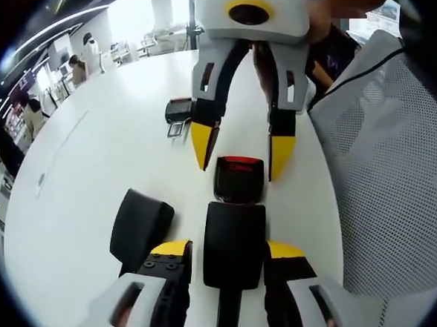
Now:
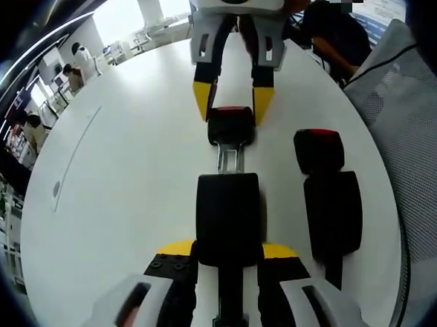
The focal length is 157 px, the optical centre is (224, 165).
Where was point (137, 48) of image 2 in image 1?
[143, 50]
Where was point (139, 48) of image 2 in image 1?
[145, 50]
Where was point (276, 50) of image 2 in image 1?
moved
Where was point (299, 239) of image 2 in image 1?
[196, 260]
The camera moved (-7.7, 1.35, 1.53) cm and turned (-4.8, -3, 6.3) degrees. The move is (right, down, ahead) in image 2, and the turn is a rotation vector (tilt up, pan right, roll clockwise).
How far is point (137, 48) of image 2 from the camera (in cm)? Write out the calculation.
Same point in image 1: (143, 50)
Lens distortion: too large to triangulate
Depth by eye ~ 289.5 cm
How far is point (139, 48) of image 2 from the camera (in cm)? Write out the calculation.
Same point in image 1: (145, 50)
Lens distortion: too large to triangulate
Depth by eye ~ 292.6 cm
